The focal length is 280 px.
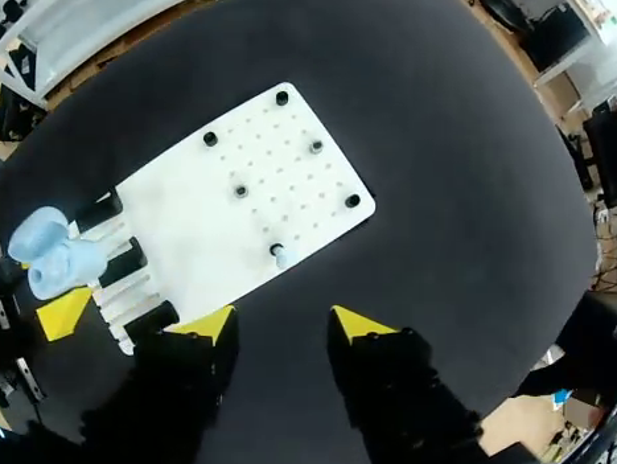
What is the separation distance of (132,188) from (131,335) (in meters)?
0.144

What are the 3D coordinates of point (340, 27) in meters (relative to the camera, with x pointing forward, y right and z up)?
(0.275, 0.043, 0.250)

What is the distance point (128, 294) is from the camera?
0.231m

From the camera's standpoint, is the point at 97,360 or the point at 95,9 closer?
the point at 97,360

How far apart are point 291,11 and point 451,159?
26.6 centimetres

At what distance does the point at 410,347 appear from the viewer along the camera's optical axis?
0.299 feet

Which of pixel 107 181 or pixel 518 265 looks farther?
pixel 518 265

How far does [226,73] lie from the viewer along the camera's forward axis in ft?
0.848

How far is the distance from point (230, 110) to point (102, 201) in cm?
15.9

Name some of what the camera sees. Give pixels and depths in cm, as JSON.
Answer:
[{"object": "small pale earbud", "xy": [279, 254], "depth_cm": 21.7}, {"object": "board", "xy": [204, 234], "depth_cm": 24.2}]

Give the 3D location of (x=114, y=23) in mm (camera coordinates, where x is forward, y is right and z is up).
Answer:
(818, -939, 1005)

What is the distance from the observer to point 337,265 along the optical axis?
0.256 m

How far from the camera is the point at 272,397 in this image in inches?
9.53

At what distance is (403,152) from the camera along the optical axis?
0.269 meters

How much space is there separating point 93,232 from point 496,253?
1.464ft

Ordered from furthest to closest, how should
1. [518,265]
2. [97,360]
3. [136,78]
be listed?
[518,265] → [136,78] → [97,360]

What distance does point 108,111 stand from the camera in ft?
0.800

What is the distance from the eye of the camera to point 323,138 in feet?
0.845
